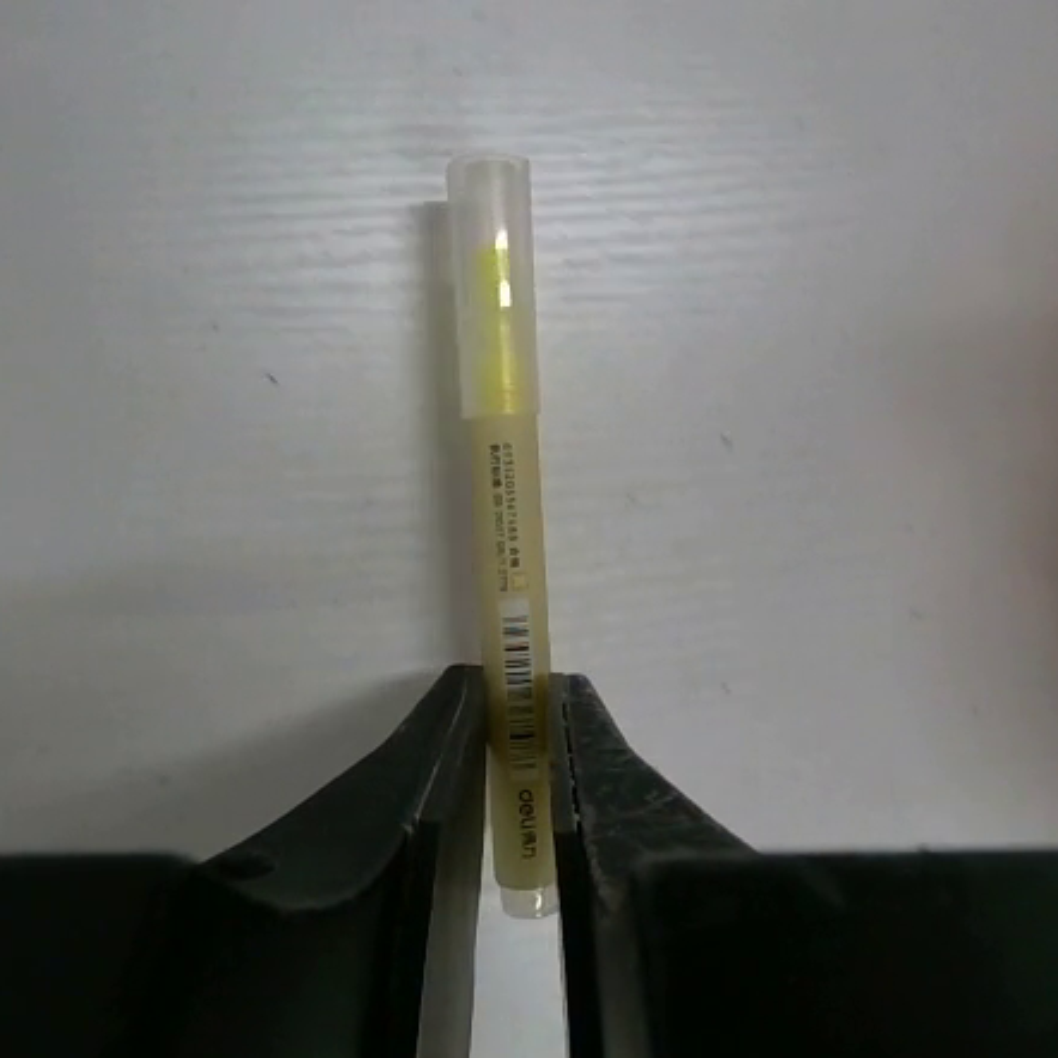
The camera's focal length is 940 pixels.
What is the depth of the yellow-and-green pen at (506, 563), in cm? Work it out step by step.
Physical size ~ 12.0 cm
Endpoints: (487, 155), (523, 916)
Size in pixels = sqrt((523 - 487)**2 + (916 - 155)**2) = 762 px
Depth = focal length * physical size / size in pixels = 940 * 12.0 / 762 = 14.8 cm
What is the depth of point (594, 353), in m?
0.17
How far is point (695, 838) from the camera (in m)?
0.08
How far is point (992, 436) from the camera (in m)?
0.19
